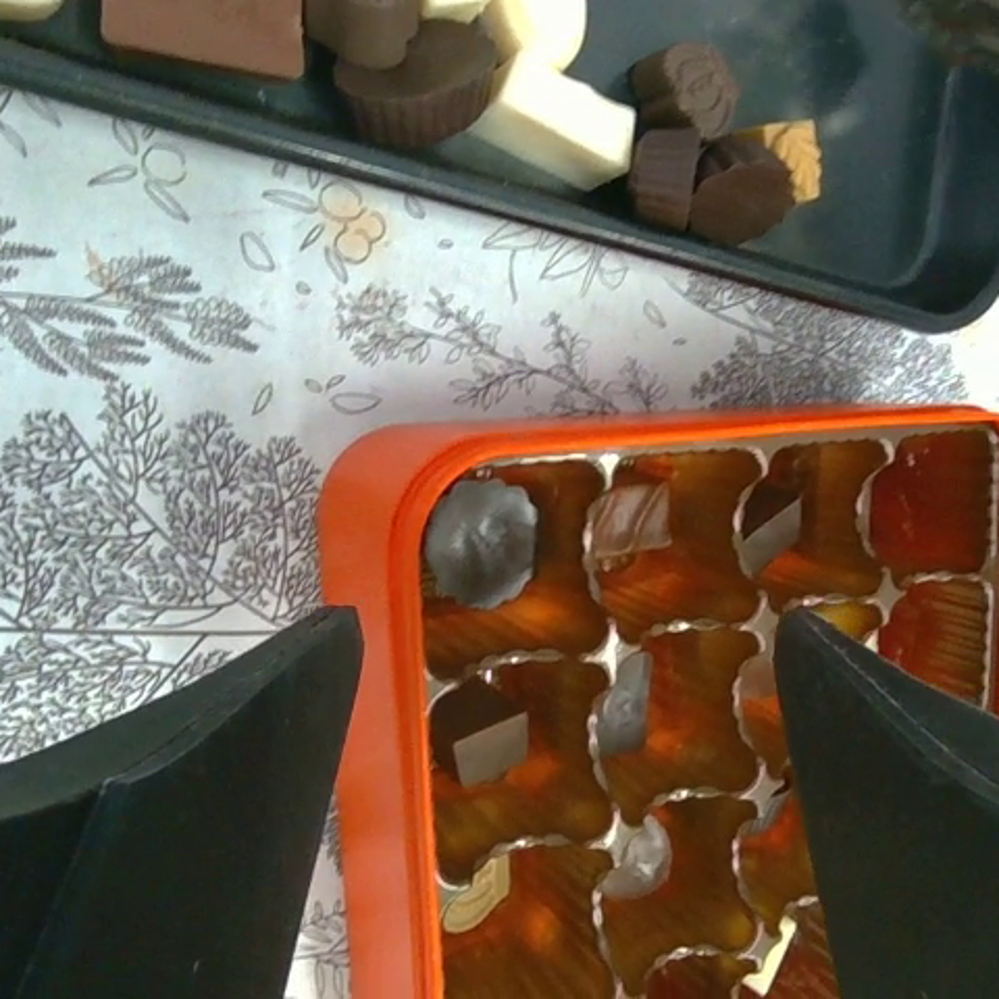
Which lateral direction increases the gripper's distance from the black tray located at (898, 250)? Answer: left
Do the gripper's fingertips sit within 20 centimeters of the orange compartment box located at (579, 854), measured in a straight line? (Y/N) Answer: Y.
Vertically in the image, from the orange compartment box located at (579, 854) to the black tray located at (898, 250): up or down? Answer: up
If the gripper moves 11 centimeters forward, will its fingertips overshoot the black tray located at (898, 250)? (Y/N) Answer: N.
